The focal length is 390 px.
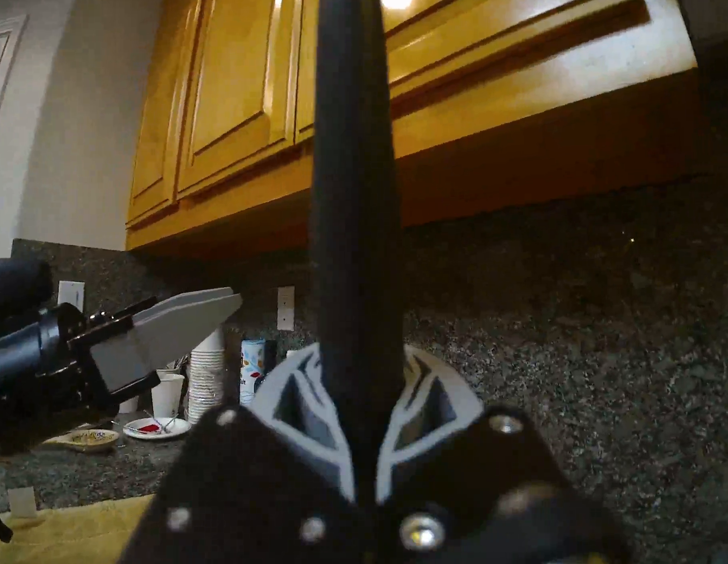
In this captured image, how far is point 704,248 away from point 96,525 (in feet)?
2.75

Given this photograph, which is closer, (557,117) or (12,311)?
(12,311)

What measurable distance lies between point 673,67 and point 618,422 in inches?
17.08

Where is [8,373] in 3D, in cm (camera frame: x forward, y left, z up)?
(18.0, 18.9, -5.3)

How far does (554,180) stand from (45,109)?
4.372ft

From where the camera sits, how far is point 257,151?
568 mm

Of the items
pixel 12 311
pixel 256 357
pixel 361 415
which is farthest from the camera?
pixel 256 357

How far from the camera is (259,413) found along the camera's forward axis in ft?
0.28

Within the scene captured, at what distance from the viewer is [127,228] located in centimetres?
108.6

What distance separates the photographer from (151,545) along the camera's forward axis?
0.05 metres

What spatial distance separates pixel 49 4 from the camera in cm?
97.7

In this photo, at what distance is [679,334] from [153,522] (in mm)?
562

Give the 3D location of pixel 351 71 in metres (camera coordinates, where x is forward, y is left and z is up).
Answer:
(0.078, 0.003, 0.045)

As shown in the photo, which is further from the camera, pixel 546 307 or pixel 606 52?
pixel 546 307

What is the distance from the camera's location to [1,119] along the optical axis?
0.94 m

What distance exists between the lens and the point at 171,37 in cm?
99.8

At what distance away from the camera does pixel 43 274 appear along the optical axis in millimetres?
218

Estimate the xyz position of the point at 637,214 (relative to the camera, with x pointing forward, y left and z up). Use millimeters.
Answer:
(471, -357, 83)

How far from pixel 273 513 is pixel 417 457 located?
0.091 feet

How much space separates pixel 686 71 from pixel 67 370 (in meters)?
0.42

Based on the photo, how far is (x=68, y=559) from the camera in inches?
14.29

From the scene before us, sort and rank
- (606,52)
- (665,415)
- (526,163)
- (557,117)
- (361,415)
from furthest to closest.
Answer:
(665,415) > (526,163) > (557,117) > (606,52) > (361,415)

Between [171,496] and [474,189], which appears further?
[474,189]
